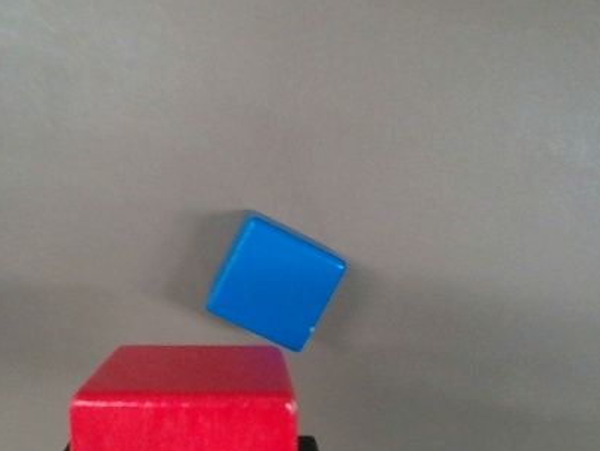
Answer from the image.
**Question:** Checking: how far is the blue block at column 277, row 283 from my camera right now (metres)? Tell me briefly.
**Answer:** 0.264 metres.

**Question:** For this photo, is pixel column 506, row 260 or pixel column 272, row 379 closer to the camera? Tell me briefly.
**Answer:** Pixel column 272, row 379, it seems.

**Question:** I'd like the distance from the camera to pixel column 247, row 444. I need it in metres. Tell me briefly.
**Answer:** About 0.122 metres from the camera.

**Question:** Checking: how far is pixel column 550, row 410 from my camera right now (metres)? Tell me briefly.
**Answer:** Close to 0.335 metres.

